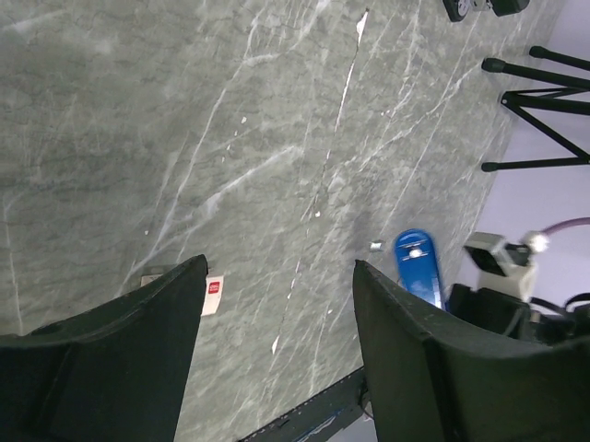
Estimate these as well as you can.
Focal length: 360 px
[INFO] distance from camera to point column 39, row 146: 163 millimeters
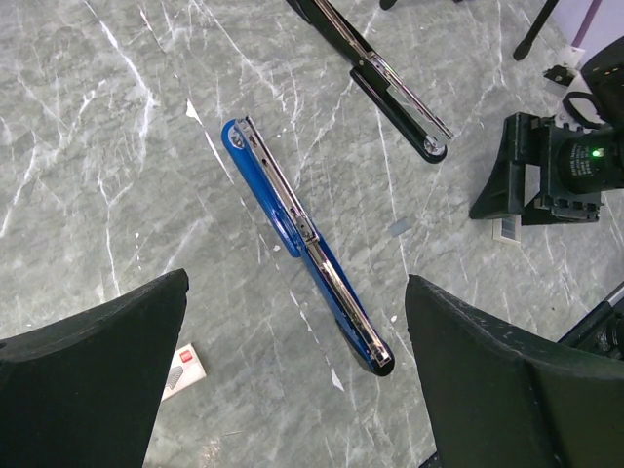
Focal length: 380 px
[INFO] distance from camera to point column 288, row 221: 362 millimeters
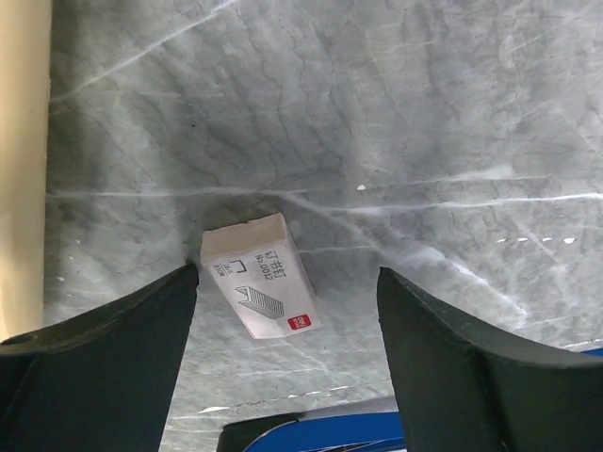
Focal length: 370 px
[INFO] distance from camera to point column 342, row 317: 180 millimeters
